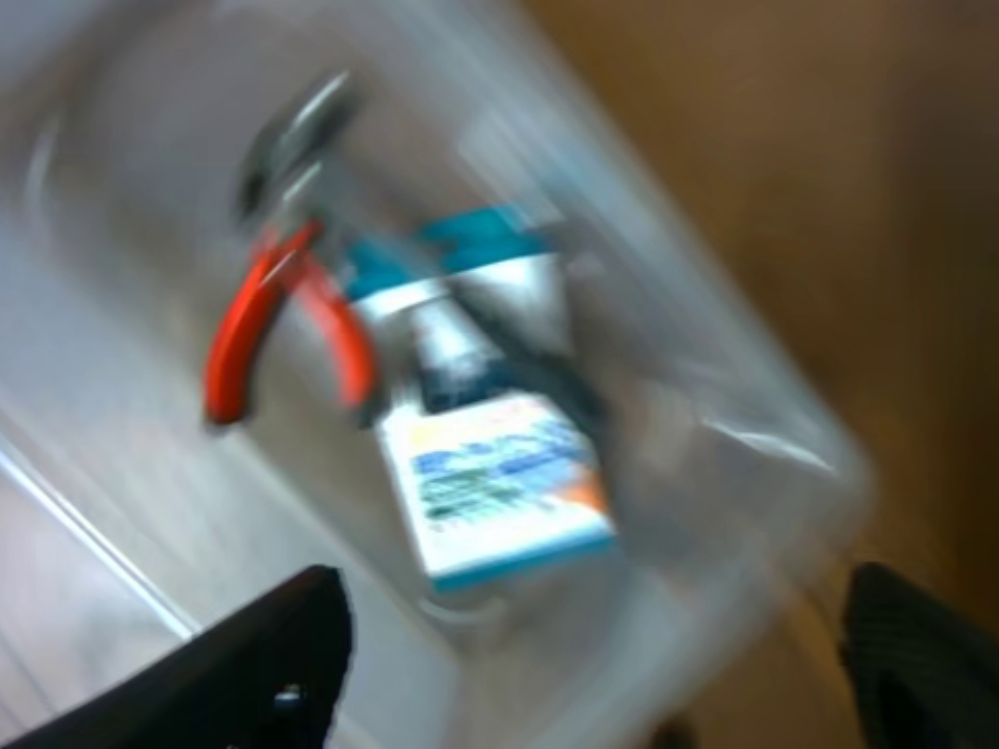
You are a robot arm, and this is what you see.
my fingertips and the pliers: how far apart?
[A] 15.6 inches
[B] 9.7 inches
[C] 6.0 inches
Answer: [B] 9.7 inches
